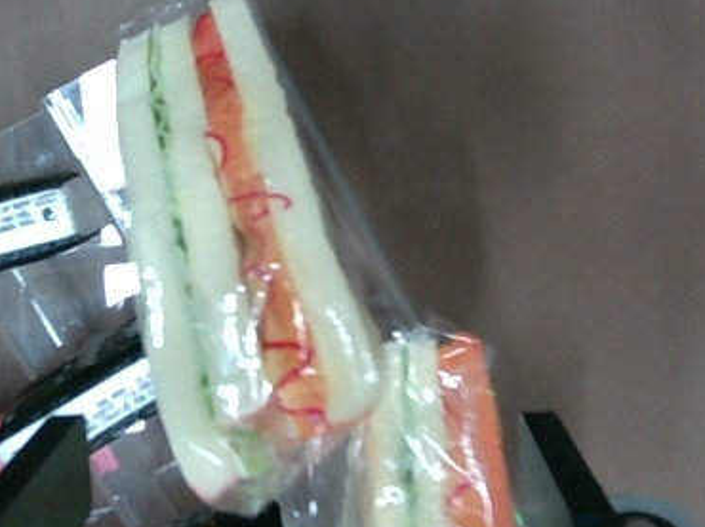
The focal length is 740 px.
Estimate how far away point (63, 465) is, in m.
0.13
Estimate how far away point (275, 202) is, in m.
0.19
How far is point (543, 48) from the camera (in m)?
0.42
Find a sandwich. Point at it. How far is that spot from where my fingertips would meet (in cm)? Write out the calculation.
Where the fingertips would meet: pixel (310, 420), depth: about 15.5 cm
Sandwich: pixel (261, 343), depth: about 17.0 cm
Forward = object depth - fingertip depth = 17.0 - 15.5 = 1.5 cm
Right of the fingertips: about -1.2 cm
Down from the fingertips: about -1.3 cm
Total distance = sqrt(forward^2 + right^2 + down^2) = sqrt(1.5^2 + (-1.2)^2 + (-1.3)^2) = 2.3 cm
